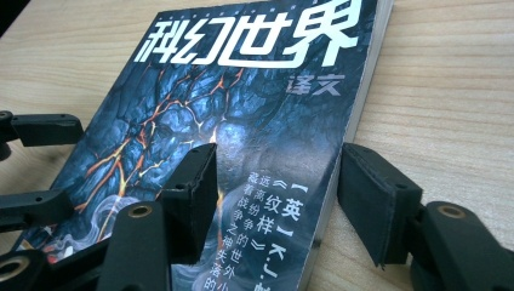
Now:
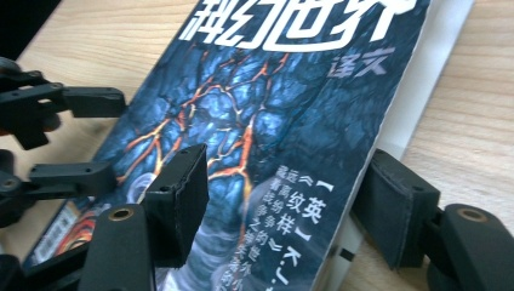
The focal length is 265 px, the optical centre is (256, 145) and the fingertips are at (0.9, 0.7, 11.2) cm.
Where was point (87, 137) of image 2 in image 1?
[41, 167]
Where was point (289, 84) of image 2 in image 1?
[248, 97]
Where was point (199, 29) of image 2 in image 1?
[153, 50]
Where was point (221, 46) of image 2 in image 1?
[176, 64]
